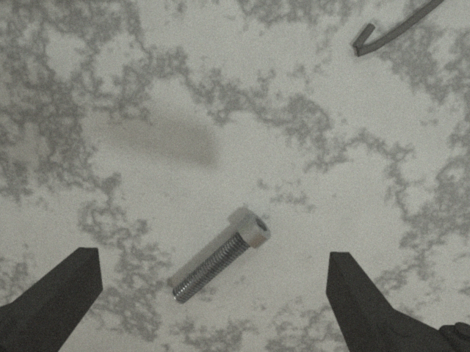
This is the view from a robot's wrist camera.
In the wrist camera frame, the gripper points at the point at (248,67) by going up.
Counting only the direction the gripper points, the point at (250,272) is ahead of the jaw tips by 126 millimeters.
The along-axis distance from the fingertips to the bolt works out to 107 millimeters.
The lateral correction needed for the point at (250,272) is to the right.
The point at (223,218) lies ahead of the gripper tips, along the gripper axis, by 126 millimeters.
